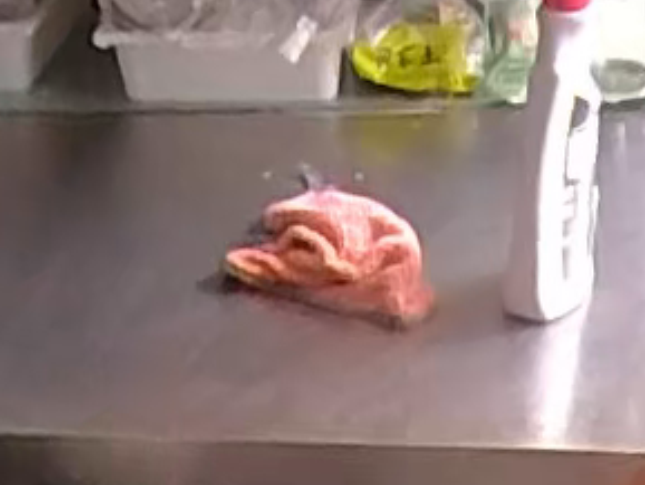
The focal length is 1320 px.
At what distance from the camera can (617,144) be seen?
1.134 meters

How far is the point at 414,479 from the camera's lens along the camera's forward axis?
2.565 feet

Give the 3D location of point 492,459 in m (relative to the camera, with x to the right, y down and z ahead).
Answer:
(0.100, 0.127, 0.771)

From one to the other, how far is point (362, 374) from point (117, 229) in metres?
0.279

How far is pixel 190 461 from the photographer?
786 mm

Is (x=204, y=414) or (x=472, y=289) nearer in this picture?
(x=204, y=414)

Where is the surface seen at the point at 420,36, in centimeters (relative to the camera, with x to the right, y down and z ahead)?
(8.8, -18.3, 117.6)

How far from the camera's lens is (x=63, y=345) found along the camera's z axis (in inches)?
34.07

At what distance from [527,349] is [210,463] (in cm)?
21.5

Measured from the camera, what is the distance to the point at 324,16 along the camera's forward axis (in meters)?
1.160

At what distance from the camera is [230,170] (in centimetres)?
109.9

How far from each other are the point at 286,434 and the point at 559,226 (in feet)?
0.729

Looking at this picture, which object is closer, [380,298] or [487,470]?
[487,470]

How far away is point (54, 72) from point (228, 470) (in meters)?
0.512

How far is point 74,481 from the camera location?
800 millimetres

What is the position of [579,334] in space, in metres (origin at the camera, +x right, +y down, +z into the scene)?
(0.168, 0.060, 0.856)

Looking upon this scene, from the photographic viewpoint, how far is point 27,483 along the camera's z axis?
0.807 m

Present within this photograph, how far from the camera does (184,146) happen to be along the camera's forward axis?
3.670 feet

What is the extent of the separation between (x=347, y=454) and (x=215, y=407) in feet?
0.279

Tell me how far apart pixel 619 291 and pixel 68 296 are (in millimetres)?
386
